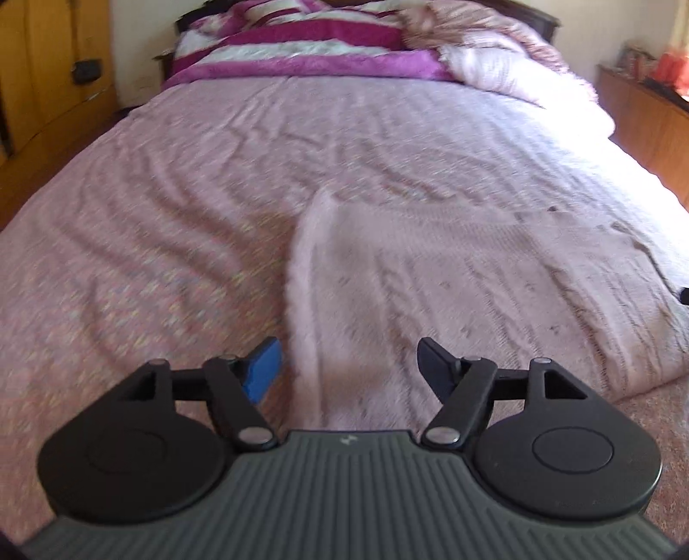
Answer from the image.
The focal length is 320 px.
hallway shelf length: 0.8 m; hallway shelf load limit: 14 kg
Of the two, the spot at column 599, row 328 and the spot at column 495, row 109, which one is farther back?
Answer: The spot at column 495, row 109
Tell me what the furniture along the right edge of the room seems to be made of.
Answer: It seems to be made of brown wood.
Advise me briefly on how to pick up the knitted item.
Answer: Pinch an edge and lift gently.
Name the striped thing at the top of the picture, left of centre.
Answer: It looks like bedding with purple, magenta and white stripes.
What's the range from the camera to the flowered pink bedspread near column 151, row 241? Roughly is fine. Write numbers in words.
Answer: Eleven inches
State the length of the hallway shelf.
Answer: The hallway shelf is 0.8 m long.
